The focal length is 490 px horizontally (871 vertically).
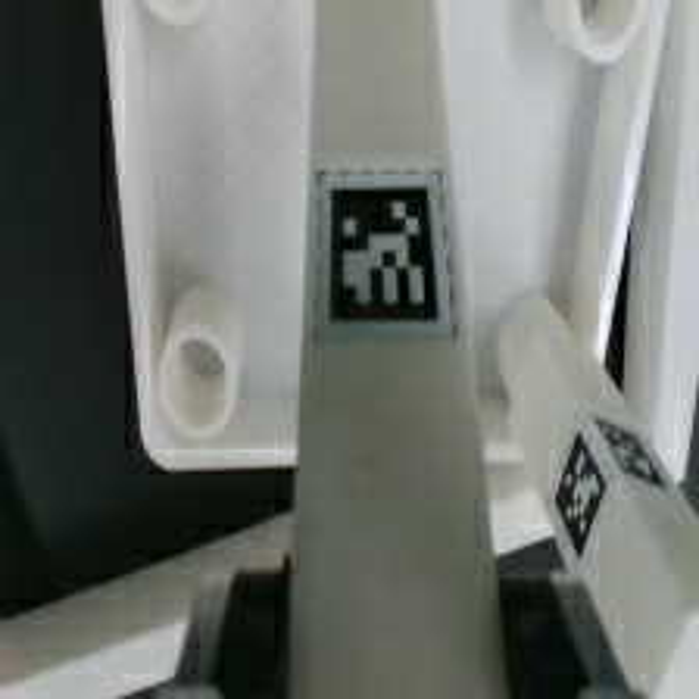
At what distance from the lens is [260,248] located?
231 mm

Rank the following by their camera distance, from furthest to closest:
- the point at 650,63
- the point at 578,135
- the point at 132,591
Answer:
the point at 132,591 → the point at 578,135 → the point at 650,63

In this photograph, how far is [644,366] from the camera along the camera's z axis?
25.6 cm

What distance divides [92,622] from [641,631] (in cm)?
25.4

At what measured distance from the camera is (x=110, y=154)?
21.4 cm

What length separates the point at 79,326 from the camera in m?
0.233

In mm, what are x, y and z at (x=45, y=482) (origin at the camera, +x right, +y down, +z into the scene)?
(-158, 40, 252)

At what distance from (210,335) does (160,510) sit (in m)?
0.084

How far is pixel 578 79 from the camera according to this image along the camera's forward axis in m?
0.227

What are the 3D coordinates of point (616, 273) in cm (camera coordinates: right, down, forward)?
(12.1, -1.9, 22.9)

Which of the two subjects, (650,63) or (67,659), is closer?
(650,63)

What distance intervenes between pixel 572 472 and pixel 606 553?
0.026 metres

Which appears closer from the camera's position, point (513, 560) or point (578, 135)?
point (578, 135)

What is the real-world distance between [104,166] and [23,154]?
0.033 m

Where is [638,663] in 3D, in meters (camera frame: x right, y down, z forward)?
(0.089, 0.056, 0.155)

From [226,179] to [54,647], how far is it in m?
0.167

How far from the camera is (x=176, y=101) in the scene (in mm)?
209

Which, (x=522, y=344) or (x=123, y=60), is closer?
(x=123, y=60)

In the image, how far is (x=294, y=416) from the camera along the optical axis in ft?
0.794

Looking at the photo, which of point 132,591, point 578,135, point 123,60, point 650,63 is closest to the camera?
point 123,60

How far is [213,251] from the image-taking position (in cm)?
22.9

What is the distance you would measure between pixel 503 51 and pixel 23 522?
27.2 cm

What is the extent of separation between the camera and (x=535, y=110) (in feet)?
0.750
